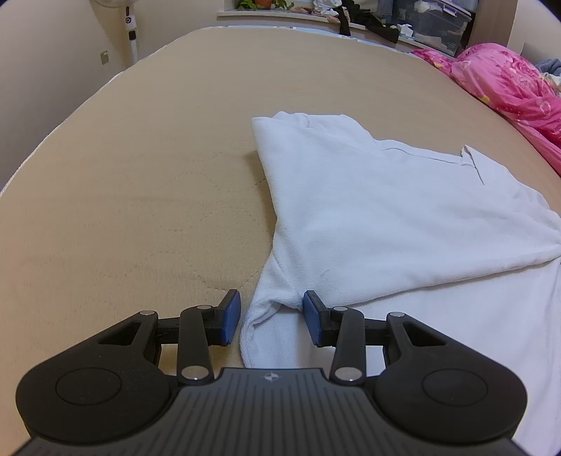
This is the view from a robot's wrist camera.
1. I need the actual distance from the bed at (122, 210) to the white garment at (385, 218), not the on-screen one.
247 mm.
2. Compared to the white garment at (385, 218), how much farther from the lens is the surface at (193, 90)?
192 mm.
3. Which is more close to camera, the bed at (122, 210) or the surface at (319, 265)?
The surface at (319, 265).
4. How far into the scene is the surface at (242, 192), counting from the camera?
248 mm.
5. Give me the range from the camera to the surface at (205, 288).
184 mm.
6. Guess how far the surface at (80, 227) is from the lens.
208 mm.
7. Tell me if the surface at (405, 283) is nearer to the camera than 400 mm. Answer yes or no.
Yes.
